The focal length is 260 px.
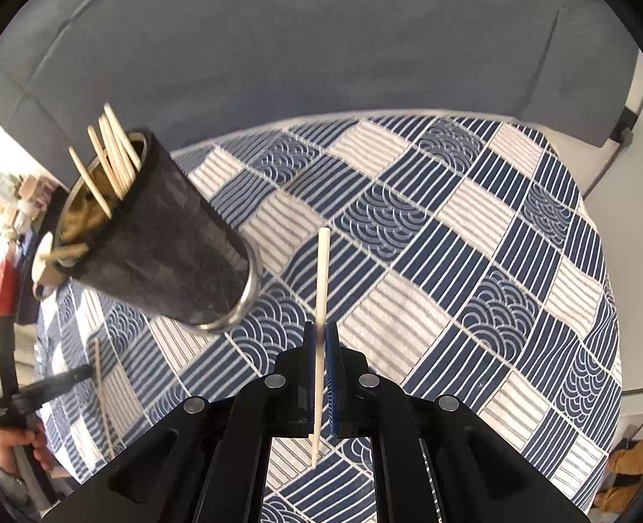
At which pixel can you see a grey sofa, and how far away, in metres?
[315,47], 0.220 metres

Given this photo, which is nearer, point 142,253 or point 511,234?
point 142,253

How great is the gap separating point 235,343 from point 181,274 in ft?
0.33

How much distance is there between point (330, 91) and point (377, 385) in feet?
1.08

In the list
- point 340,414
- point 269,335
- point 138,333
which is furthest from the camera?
point 138,333

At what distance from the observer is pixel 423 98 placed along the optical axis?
0.907 ft

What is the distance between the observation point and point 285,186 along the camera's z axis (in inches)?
11.20

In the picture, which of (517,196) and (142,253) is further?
(517,196)

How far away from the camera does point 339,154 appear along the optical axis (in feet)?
0.95

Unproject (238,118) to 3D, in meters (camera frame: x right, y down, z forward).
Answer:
(-0.115, -0.203, 0.316)

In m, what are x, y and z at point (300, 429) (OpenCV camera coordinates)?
(-0.006, 0.048, 0.063)

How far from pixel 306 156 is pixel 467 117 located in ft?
0.77

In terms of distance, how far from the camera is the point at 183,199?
140 millimetres

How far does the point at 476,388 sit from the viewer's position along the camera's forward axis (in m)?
0.17

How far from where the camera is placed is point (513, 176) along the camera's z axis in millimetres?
243

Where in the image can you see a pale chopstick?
[322, 280]

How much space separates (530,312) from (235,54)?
16.41 inches

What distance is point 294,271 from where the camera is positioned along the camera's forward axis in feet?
0.80

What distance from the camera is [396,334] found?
204 millimetres
